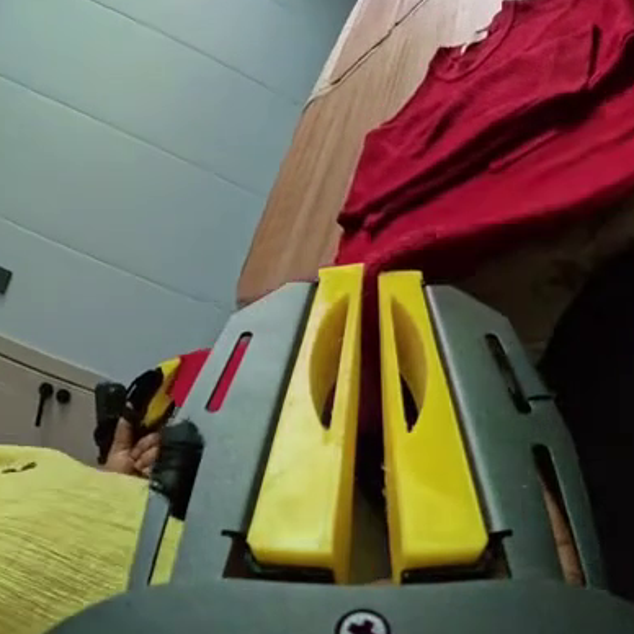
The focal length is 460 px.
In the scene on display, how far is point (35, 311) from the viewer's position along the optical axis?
166.9 centimetres

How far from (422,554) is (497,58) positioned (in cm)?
64.0

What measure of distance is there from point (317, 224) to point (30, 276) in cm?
137.8

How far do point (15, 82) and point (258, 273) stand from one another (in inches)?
62.91

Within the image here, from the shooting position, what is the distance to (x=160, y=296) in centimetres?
190.1

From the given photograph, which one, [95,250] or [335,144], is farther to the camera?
[95,250]

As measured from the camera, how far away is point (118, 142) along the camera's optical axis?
1.870 metres

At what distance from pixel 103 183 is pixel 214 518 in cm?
207.2

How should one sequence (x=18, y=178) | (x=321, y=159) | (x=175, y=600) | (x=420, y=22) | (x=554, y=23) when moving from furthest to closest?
1. (x=18, y=178)
2. (x=321, y=159)
3. (x=420, y=22)
4. (x=554, y=23)
5. (x=175, y=600)

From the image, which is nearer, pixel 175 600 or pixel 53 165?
pixel 175 600

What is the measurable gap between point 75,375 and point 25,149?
3.167ft

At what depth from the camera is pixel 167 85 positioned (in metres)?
1.986

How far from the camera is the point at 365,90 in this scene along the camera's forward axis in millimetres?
1032

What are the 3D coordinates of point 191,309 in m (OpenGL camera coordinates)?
(-0.540, 0.029, -1.953)

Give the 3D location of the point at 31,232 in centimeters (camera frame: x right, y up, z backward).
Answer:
(-117.6, 32.5, -168.4)

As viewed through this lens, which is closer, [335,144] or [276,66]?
[335,144]

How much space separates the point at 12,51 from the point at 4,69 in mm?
101

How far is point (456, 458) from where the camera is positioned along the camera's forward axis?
74mm

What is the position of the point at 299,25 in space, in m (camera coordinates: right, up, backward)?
(-0.141, 1.685, -2.359)

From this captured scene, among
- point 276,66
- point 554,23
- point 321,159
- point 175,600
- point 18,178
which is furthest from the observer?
point 276,66

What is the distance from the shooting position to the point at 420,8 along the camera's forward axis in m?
0.945

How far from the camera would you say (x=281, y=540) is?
0.065 meters

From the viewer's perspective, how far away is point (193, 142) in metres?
2.025
